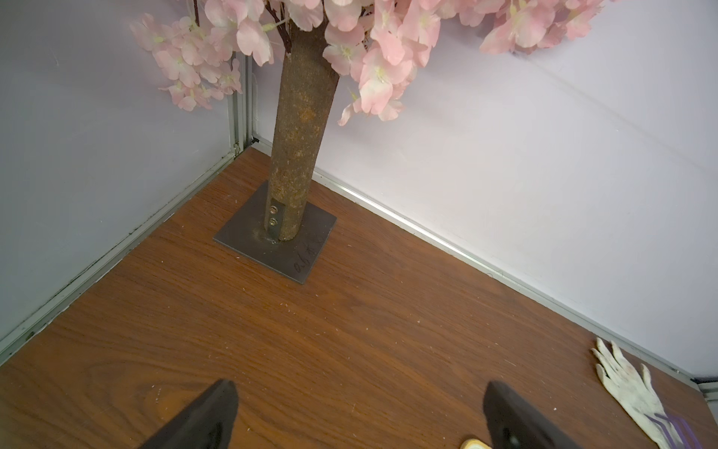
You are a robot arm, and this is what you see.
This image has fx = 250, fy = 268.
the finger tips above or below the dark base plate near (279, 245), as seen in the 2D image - below
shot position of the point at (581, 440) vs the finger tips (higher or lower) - lower
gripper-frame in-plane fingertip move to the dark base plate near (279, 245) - 0.124 m to the left; 0.094 m down
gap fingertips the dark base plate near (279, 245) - 0.323 m
